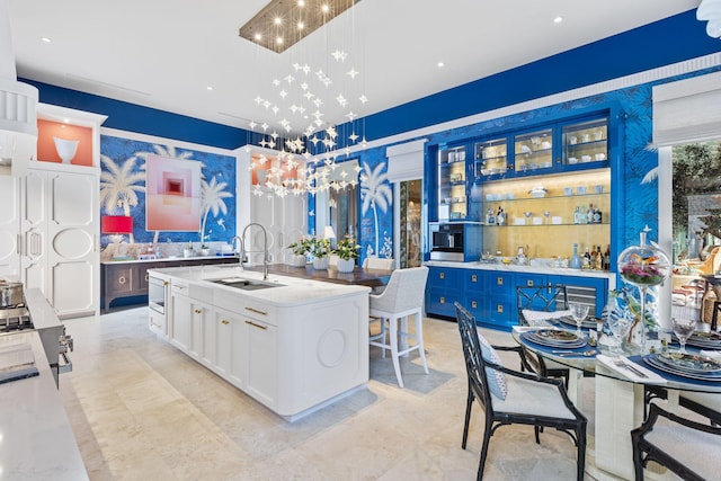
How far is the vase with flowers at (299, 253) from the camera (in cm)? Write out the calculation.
Edges: (302, 236), (302, 266)
Real size ≈ 38.4 cm
Size in pixels = 266 − 236 = 30 px
Focal length ≈ 350 px
Depth = focal length × real size ÷ size in pixels = 350 × 38.4 ÷ 30 = 448.0 cm
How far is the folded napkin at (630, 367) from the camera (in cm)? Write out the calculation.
Edges: (596, 356), (666, 382)
Real size ≈ 33.5 cm
Size in pixels = √((666 − 596)² + (382 − 356)²) = 75 px
Depth = focal length × real size ÷ size in pixels = 350 × 33.5 ÷ 75 = 156.3 cm
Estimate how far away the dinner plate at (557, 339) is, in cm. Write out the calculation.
Edges: (520, 335), (586, 341)
Real size ≈ 36.8 cm
Size in pixels = √((586 − 520)² + (341 − 335)²) = 66 px
Depth = focal length × real size ÷ size in pixels = 350 × 36.8 ÷ 66 = 195.2 cm
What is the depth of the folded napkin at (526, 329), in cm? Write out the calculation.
Edges: (511, 328), (542, 327)
Real size ≈ 19.4 cm
Size in pixels = √((542 − 511)² + (328 − 327)²) = 31 px
Depth = focal length × real size ÷ size in pixels = 350 × 19.4 ÷ 31 = 219.0 cm
